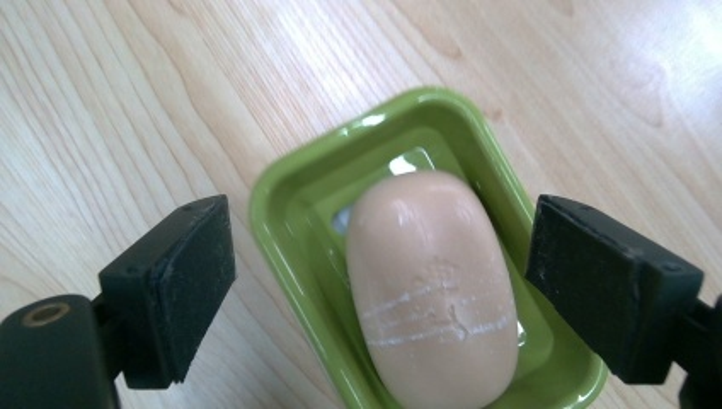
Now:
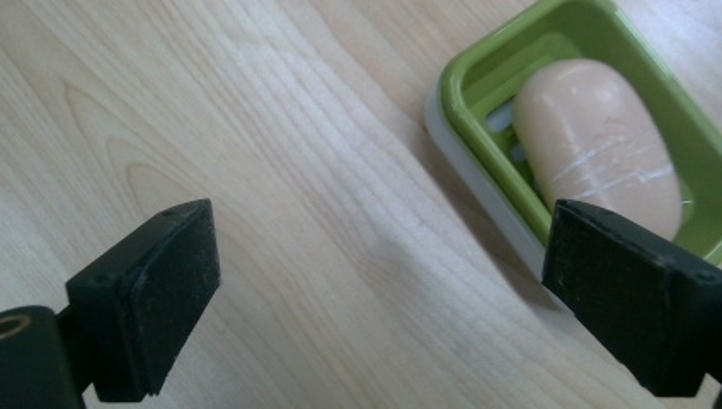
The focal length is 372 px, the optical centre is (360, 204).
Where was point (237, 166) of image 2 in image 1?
[67, 235]
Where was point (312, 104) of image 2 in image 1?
[154, 176]
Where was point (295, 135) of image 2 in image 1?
[131, 208]
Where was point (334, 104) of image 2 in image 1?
[177, 178]
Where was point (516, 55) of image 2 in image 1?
[372, 151]
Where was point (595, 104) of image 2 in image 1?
[422, 240]
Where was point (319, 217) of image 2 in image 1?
hidden
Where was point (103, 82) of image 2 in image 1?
out of view
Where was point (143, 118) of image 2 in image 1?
out of view
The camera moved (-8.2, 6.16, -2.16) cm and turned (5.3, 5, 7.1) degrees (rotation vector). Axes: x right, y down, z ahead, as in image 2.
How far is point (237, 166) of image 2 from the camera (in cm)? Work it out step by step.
Same point in image 1: (67, 235)
Lens distortion: small
Corrected for the turn = (67, 235) rotated by (-5.3, -5, -7.1) degrees = (14, 316)
Disparity in x = 14 - 237 = -223 px
Pixels from centre = 14 - 360 = -346 px
Depth = (focal length * move right - pixels from centre * move ahead) / disparity = (372 * (-8.2) - (-346) * (-2.16)) / (-223) = (-3050.4 - 747.36) / (-223) = -3797.76 / (-223) = 17.0 cm
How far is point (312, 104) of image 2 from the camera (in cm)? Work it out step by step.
Same point in image 1: (154, 176)
Lens distortion: small
Corrected for the turn = (154, 176) rotated by (-5.3, -5, -7.1) degrees = (109, 239)
Disparity in x = 109 - 312 = -203 px
Pixels from centre = 109 - 360 = -251 px
Depth = (focal length * move right - pixels from centre * move ahead) / disparity = (372 * (-8.2) - (-251) * (-2.16)) / (-203) = (-3050.4 - 542.16) / (-203) = -3592.56 / (-203) = 17.7 cm
